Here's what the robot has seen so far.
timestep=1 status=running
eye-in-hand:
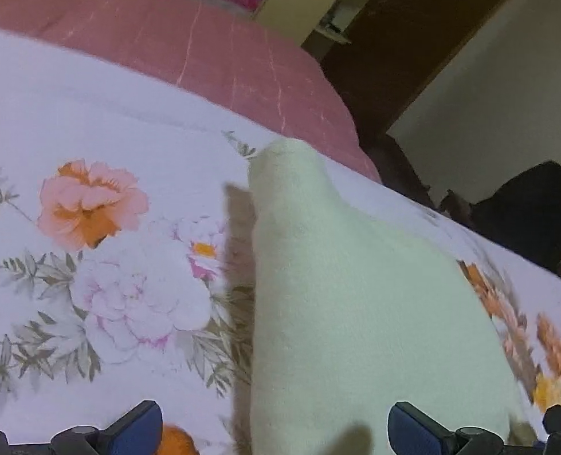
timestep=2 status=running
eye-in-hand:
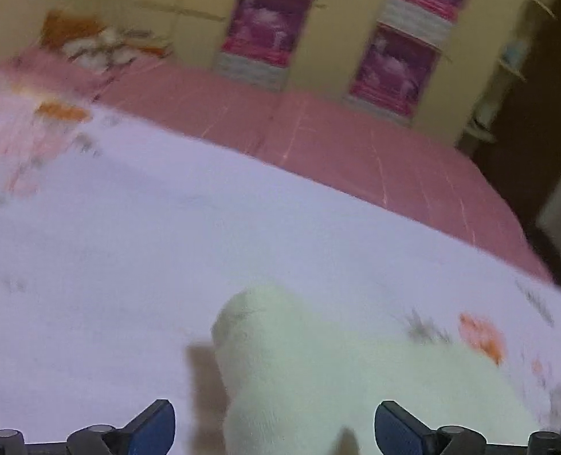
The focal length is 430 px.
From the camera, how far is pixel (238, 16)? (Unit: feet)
Around 7.5 ft
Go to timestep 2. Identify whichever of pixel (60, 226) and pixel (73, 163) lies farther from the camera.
Pixel (73, 163)
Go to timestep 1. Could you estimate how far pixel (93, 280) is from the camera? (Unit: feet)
Around 0.6 ft
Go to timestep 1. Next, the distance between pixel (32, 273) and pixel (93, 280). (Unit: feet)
Around 0.1 ft
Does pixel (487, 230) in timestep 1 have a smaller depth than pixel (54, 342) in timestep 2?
No
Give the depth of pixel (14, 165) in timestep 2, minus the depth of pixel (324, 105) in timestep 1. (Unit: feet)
-4.1 ft
